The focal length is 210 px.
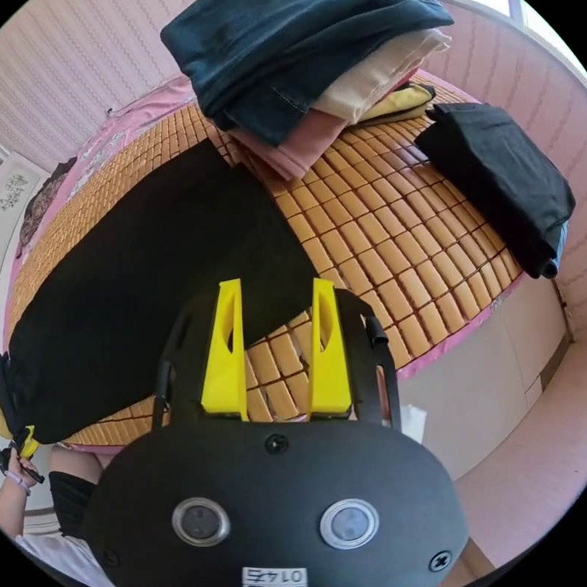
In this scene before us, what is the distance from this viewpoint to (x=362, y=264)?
219 mm

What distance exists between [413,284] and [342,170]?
182mm

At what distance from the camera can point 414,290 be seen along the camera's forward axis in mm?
200

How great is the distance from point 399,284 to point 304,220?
0.13 metres

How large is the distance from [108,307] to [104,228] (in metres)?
0.21

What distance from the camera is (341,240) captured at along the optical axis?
0.23 meters

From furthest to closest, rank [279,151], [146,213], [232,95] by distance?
1. [146,213]
2. [279,151]
3. [232,95]

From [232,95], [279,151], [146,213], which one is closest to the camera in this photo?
[232,95]

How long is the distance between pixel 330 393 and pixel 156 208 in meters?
0.39

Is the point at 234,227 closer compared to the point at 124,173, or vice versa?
the point at 234,227

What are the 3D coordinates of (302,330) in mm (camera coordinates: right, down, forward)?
(9, 38, 211)

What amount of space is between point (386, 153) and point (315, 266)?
216 millimetres

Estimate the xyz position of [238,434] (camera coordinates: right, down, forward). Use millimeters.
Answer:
(-14, 38, 47)

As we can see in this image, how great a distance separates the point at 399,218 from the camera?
0.23 m

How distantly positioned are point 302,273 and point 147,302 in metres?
0.22

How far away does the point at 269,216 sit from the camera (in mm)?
256

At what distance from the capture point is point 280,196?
262 millimetres

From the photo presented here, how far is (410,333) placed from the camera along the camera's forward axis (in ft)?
0.62

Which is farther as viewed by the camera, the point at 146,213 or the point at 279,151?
the point at 146,213

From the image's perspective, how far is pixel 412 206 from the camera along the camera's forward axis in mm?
228

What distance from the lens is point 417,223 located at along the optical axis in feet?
0.72

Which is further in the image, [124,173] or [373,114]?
[124,173]

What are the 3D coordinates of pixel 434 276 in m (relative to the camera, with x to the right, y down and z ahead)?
(0.156, -0.017, 0.200)
